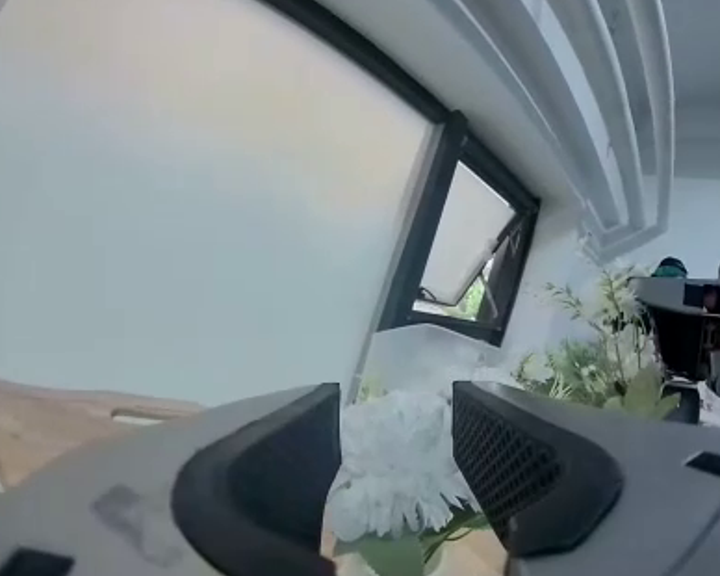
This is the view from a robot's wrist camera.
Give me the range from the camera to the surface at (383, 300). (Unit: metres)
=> Approximately 1.075 m.
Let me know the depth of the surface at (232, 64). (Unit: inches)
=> Approximately 23.2 in.
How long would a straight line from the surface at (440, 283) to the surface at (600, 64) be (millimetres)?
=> Approximately 1236 mm.
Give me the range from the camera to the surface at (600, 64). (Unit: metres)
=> Approximately 0.550 m.
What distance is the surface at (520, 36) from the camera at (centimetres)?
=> Approximately 62.1 cm.
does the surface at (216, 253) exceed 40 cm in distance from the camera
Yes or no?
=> Yes.
